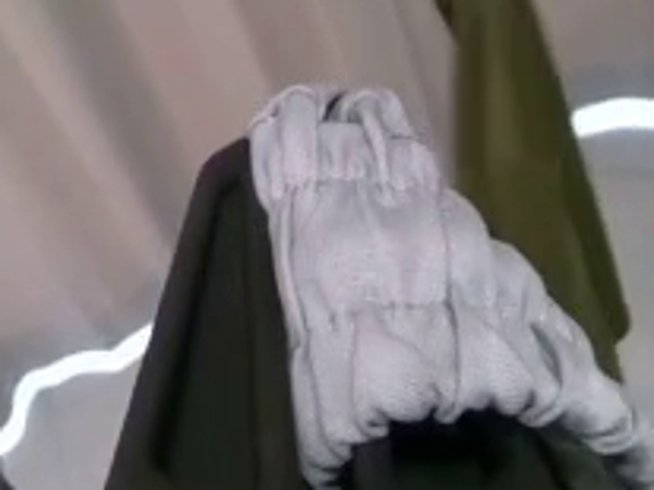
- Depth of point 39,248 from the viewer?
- About 1.57 metres.
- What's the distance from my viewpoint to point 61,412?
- About 1.69 metres.
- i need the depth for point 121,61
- About 1.43 metres.
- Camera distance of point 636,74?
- About 1.76 metres.
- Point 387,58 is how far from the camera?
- About 1.57 metres.
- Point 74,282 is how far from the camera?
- About 1.64 metres.
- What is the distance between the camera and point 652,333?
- About 1.49 metres.
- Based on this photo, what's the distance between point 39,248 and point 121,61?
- About 0.34 metres.
